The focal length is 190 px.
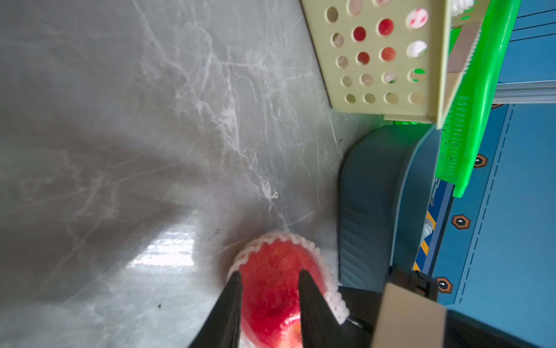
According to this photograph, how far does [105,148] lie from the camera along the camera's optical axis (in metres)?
0.08

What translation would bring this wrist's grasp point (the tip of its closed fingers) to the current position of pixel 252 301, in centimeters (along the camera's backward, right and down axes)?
(-2.6, -1.2, 2.5)

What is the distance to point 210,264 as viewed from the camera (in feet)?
0.42

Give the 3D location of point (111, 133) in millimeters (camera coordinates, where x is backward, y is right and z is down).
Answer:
(-81, -67, -15)

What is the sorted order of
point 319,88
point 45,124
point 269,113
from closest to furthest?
point 45,124, point 269,113, point 319,88

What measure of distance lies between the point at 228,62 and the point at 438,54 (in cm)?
11.3

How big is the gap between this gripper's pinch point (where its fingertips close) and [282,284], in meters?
0.04

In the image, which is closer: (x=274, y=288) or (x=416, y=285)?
(x=274, y=288)

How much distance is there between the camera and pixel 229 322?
0.07m

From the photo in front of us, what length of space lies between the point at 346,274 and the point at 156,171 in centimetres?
26.7

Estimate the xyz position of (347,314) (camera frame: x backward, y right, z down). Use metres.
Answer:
(-0.145, 0.057, 0.100)

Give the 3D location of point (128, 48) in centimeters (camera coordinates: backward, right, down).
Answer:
(-8.0, -5.9, -4.7)

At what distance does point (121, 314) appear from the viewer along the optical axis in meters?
0.10

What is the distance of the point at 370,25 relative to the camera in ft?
0.38

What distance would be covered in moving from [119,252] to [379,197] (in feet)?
0.66

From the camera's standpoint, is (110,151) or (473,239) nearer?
(110,151)

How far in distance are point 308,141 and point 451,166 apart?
24.9 centimetres

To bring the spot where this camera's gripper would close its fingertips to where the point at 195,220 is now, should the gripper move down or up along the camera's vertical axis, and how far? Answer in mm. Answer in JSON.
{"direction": "up", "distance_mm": 23}

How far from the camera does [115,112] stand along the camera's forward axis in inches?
3.18

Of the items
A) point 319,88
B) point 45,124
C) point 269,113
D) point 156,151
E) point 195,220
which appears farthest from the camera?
point 319,88

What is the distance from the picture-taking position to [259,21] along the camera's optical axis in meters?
0.12

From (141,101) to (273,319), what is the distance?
5.14 inches

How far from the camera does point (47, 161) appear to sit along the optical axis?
2.78 inches

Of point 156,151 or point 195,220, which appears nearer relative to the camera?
point 156,151

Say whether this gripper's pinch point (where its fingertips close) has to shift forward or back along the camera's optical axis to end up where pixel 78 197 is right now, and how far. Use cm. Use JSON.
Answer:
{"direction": "back", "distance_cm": 1.7}

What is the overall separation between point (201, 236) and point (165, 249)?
2.0 cm

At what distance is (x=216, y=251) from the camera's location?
12.8cm
